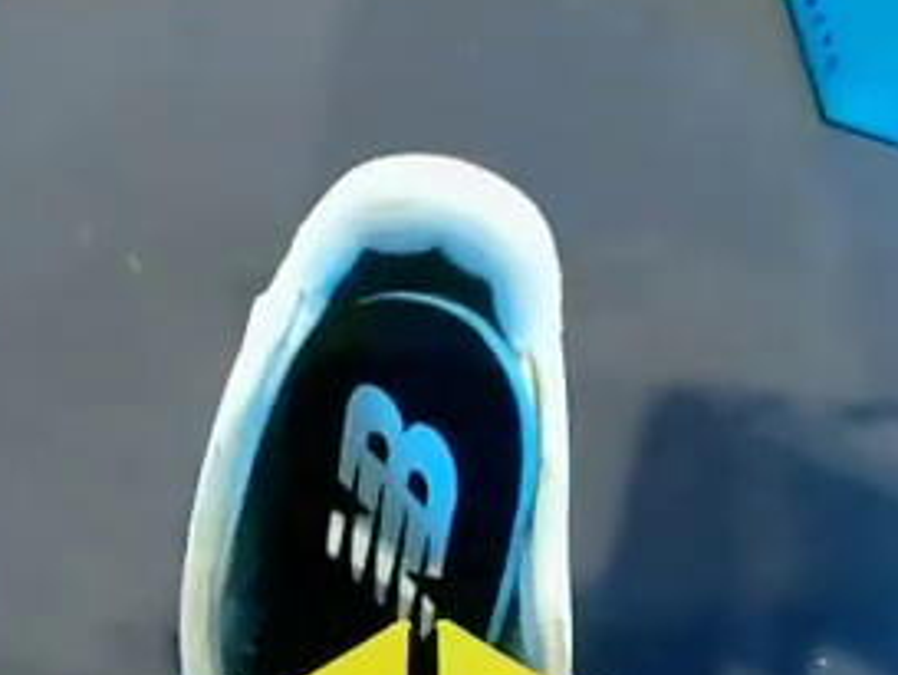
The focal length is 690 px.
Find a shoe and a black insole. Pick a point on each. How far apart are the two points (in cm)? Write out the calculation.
Shoe: at (383, 485), depth ≈ 14.4 cm
Black insole: at (419, 370), depth ≈ 13.3 cm
Offset across the image ≈ 2.5 cm
Depth offset = 14.4 - 13.3 = 1.1 cm
Total distance = √(offset across the image² + depth offset²) = √(2.5² + 1.1²) = 2.7 cm
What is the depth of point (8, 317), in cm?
20.6
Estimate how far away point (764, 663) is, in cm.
22.5
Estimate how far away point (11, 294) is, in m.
0.208
